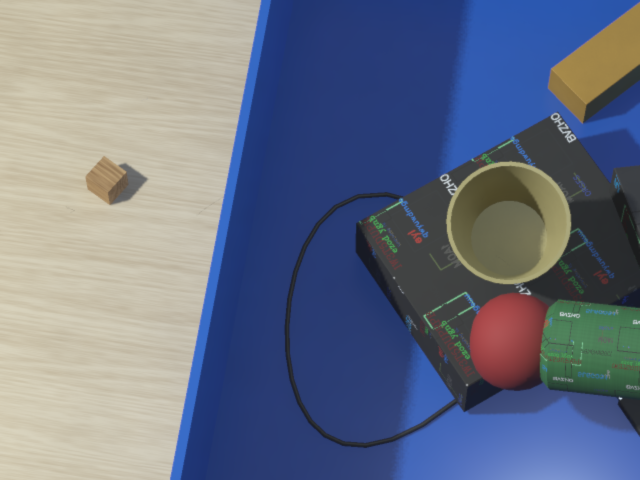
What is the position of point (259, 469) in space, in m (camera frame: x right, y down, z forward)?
(-0.046, 0.175, 1.974)

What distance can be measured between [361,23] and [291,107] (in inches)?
3.82

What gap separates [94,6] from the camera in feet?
7.047

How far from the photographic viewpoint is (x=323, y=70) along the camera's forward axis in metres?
2.119

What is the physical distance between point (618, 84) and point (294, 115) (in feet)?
0.862

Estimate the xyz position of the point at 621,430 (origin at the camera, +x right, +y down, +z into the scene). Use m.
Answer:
(0.231, 0.146, 1.987)

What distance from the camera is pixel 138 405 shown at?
199.9 cm

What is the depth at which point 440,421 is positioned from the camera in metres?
1.990

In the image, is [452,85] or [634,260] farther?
[452,85]

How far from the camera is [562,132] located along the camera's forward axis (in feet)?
6.657

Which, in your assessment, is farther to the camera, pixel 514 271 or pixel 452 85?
pixel 452 85

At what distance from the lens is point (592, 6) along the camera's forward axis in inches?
84.41

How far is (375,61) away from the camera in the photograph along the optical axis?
2.123 metres

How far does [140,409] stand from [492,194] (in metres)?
0.318

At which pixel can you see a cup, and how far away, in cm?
(508, 222), 197.8 cm

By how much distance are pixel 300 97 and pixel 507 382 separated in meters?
0.342

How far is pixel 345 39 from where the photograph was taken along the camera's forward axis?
2131 millimetres
